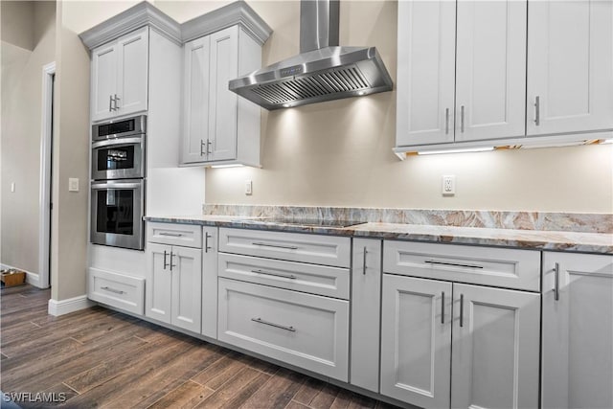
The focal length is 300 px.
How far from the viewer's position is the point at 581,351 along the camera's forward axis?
3.82 feet

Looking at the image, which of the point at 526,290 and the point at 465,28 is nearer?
the point at 526,290

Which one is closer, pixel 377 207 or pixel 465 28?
pixel 465 28

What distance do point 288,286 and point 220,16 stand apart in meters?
2.15

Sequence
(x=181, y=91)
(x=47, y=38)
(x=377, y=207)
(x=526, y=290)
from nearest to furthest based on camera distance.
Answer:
(x=526, y=290) < (x=377, y=207) < (x=181, y=91) < (x=47, y=38)

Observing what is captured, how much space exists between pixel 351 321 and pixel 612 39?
5.82ft

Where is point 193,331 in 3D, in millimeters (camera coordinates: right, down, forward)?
(-790, 894, 2107)

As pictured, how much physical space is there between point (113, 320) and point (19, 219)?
249cm

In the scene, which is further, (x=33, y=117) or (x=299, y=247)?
(x=33, y=117)

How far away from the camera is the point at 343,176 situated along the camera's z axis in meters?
2.30

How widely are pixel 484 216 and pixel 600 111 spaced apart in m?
0.73

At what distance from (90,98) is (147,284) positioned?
1.85 metres

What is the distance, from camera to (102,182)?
8.86ft

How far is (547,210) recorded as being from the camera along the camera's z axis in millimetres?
1715

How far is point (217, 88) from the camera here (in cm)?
249

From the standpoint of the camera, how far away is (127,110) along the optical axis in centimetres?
255

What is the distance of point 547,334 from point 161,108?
2.88 metres

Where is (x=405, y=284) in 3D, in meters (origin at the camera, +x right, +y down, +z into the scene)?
(0.47, 0.38, 1.43)

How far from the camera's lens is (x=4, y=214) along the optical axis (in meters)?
4.07

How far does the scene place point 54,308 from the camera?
8.52 feet

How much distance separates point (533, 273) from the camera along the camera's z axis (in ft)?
3.98

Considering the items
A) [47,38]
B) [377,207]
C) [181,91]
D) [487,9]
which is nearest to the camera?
[487,9]

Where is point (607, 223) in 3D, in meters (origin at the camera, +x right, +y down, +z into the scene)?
(1.58, 0.10, 1.57)
